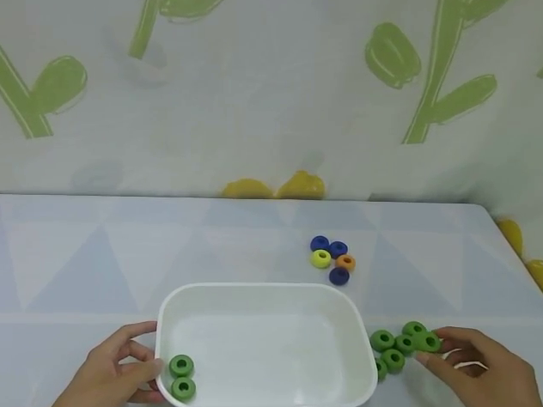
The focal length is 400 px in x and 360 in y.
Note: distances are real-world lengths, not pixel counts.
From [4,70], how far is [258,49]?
1.087 ft

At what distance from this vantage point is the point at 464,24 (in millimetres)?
562

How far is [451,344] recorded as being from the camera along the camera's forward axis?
474 mm

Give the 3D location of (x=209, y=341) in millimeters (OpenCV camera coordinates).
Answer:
(-76, 187, 476)

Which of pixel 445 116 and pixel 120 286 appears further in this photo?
pixel 445 116

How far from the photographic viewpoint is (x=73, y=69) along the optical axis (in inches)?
20.17

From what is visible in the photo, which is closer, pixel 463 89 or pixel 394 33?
pixel 394 33

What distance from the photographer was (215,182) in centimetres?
69.3

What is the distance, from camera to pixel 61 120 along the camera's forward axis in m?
0.562

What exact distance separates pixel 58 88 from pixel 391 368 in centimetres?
59.4

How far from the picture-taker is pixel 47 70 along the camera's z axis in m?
0.504

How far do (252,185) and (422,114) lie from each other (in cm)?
29.1

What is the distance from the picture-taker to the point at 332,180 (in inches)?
28.90

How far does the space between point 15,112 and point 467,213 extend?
0.761 meters

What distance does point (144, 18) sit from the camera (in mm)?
486

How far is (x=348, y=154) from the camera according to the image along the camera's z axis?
70.1 cm

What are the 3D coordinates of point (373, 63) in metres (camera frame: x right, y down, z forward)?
(0.136, -0.211, 0.585)

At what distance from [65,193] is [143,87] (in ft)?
0.819

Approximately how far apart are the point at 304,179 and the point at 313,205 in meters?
0.055

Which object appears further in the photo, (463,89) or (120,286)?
(463,89)

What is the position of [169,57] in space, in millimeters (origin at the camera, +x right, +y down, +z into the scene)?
(-135, -213, 528)
